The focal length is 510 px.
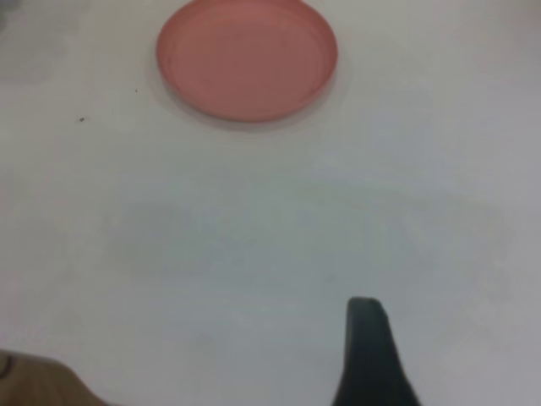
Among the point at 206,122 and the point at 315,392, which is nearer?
the point at 315,392

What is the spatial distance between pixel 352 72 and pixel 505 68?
0.178m

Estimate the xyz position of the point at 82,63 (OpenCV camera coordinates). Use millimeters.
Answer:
(-210, -165, 595)

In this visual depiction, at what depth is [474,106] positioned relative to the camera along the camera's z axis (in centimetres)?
56.8

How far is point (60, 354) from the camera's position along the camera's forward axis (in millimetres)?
428

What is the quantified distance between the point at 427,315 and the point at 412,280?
33 millimetres

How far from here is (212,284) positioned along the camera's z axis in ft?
1.507

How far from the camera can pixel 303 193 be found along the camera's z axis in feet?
1.670

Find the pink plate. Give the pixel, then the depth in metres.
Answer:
[246, 57], 0.595 metres

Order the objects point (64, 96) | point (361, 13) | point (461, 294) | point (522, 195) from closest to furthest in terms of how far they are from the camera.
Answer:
1. point (461, 294)
2. point (522, 195)
3. point (64, 96)
4. point (361, 13)

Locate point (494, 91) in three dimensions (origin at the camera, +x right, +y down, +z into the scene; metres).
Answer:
(0.256, -0.129, 0.580)

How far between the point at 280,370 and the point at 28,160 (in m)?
0.328

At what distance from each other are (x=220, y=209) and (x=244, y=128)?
10.2 centimetres

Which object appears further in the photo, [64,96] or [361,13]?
[361,13]

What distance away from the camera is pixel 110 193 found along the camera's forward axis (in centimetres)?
50.7

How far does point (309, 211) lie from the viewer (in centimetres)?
49.9

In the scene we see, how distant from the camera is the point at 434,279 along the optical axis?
18.30 inches

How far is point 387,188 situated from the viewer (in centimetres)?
51.3
